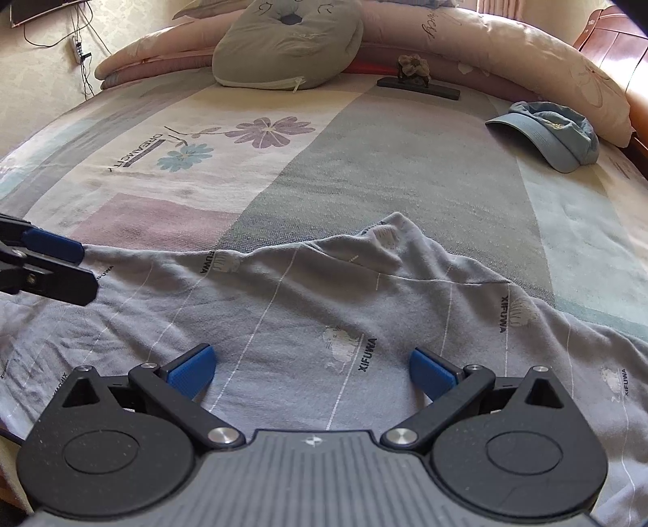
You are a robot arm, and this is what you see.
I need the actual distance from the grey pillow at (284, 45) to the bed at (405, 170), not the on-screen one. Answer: Approximately 40.3 centimeters.
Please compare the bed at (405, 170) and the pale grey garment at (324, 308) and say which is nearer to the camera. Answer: The pale grey garment.
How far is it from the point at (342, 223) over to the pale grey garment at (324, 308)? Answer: Approximately 7.8 centimeters.
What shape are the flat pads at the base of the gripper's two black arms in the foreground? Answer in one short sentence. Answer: They are round.
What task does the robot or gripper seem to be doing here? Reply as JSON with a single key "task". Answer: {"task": "handling or folding a piece of grey fabric on a bed"}
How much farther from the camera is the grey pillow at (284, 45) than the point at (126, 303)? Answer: Approximately 27.2 centimeters.
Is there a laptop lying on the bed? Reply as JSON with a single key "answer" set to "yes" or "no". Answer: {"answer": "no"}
